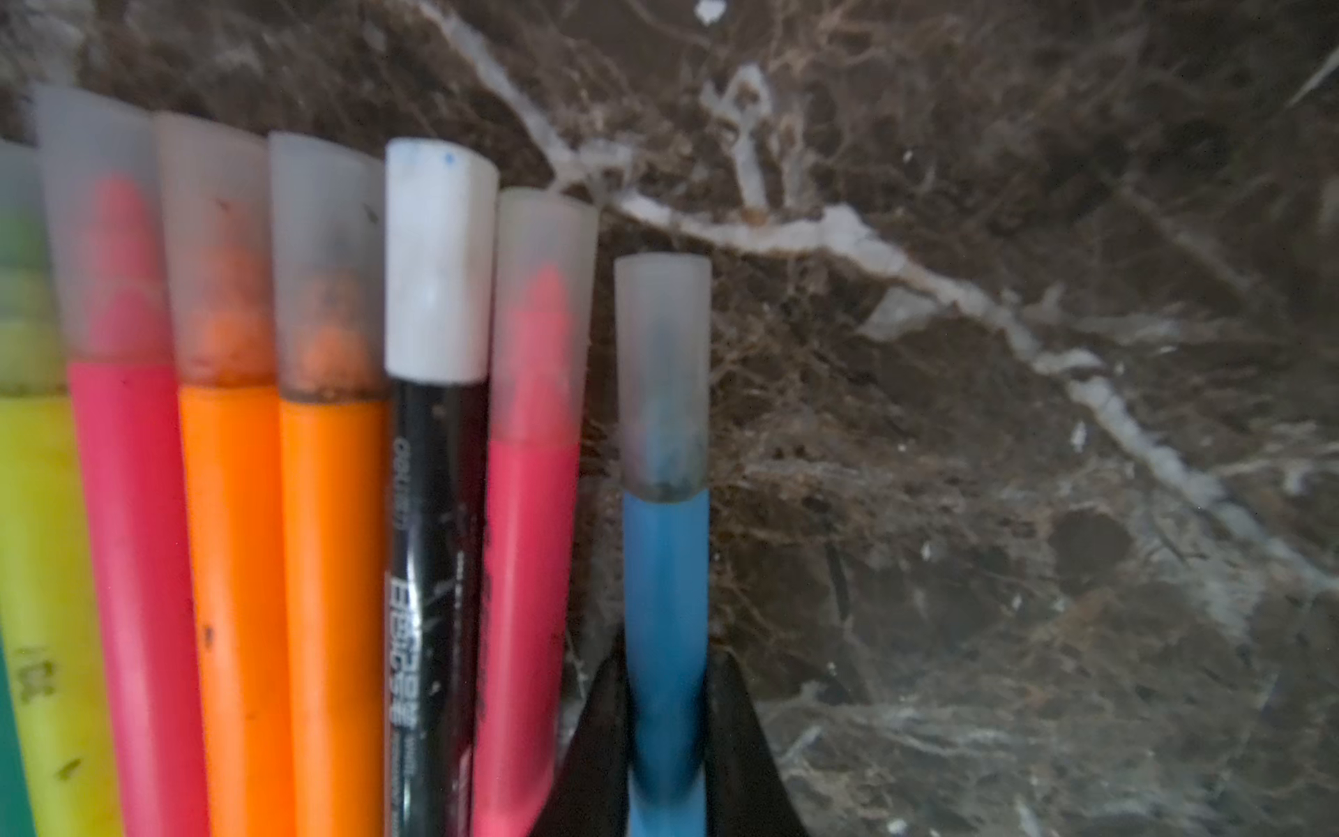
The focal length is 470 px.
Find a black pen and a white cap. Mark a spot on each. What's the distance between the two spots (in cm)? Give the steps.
Black pen: pixel (434, 552), depth: about 7.7 cm
White cap: pixel (438, 260), depth: about 6.8 cm
Difference in the image plane: about 4.2 cm
Depth difference = 7.7 - 6.8 = 0.9 cm
Total distance = sqrt(difference in the image plane^2 + depth difference^2) = sqrt(4.2^2 + 0.9^2) = 4.3 cm
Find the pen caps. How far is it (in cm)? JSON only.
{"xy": [217, 246], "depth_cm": 6.9}
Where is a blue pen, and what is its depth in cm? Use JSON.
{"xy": [667, 579], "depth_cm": 7.7}
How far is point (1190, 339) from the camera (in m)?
0.08
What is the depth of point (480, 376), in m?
0.07
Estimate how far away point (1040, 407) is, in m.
0.09
